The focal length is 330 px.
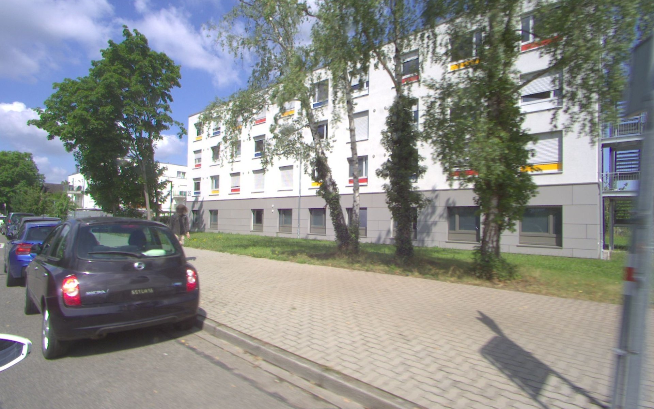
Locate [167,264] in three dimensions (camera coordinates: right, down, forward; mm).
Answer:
(-2022, 649, 4215)

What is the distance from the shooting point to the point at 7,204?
7232 centimetres

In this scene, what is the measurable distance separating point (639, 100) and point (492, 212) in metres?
5.05

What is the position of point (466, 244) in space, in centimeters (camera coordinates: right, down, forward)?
(715, 166, 1723)

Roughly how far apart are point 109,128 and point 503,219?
912 inches

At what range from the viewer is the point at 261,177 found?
28.5 meters

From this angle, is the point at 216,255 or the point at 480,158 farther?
the point at 216,255

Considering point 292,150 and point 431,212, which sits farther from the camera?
point 431,212

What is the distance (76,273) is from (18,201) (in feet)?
255

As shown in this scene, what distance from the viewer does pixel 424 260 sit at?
9.92m

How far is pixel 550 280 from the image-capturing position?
7953 mm

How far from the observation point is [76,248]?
3741mm

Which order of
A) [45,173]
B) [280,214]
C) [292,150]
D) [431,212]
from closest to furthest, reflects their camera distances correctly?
[292,150]
[431,212]
[280,214]
[45,173]

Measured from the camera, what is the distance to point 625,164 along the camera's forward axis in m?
21.7

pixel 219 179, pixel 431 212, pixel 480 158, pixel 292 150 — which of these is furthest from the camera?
pixel 219 179

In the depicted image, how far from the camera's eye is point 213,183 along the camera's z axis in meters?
33.6

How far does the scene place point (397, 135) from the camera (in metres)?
9.65

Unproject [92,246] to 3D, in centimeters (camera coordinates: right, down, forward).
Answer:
(-323, 47, 460)

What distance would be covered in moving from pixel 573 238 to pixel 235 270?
1410cm

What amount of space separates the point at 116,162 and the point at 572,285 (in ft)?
99.2

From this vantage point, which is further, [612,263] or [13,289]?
[612,263]

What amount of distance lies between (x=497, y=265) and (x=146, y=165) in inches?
931

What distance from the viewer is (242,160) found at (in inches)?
1182
